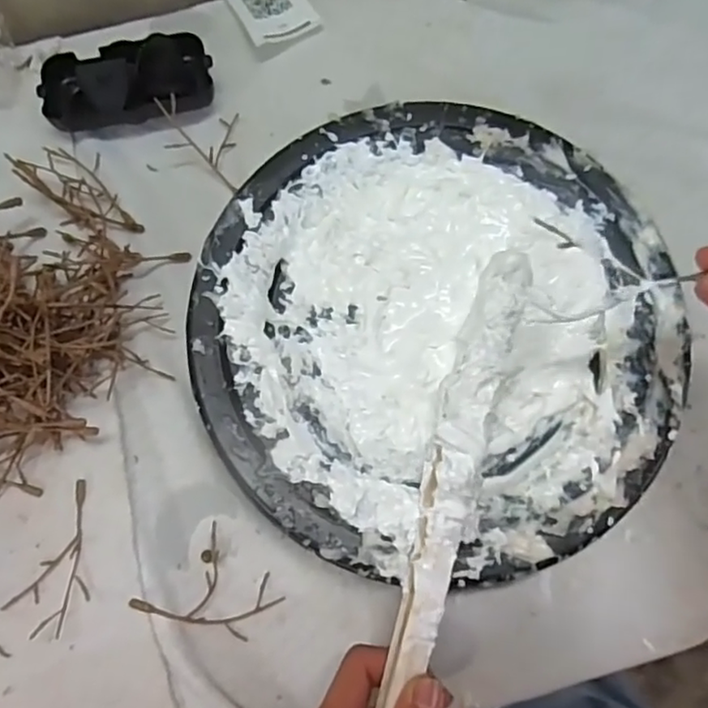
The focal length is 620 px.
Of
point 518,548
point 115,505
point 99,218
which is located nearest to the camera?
point 518,548

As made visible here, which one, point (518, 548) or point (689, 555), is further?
point (689, 555)

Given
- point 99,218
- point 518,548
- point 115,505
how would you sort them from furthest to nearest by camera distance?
point 99,218, point 115,505, point 518,548

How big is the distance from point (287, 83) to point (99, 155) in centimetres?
13.6

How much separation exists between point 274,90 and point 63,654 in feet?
1.221

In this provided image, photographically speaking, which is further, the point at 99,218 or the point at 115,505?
the point at 99,218

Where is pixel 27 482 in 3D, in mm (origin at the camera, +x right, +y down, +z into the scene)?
(-191, 75, 358)

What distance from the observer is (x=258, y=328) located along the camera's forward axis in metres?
0.344

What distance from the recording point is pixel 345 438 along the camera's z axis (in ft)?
1.131

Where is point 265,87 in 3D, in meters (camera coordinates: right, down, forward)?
(-0.061, -0.184, 0.425)

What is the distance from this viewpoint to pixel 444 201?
1.206 feet

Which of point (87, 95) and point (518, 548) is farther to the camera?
point (87, 95)

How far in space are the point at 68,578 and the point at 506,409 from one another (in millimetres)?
259

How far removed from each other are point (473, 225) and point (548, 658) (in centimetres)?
24.5

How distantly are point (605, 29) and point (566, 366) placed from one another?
0.278 m

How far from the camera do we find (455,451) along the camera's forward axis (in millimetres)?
303

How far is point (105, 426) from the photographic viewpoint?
360 millimetres

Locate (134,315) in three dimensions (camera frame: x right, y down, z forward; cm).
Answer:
(-13.3, -2.4, 37.1)

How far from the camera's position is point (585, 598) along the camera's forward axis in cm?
35.2

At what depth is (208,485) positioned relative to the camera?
35.9 cm

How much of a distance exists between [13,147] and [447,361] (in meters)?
0.316

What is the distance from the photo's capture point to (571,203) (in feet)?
1.199

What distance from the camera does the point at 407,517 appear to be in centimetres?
31.7
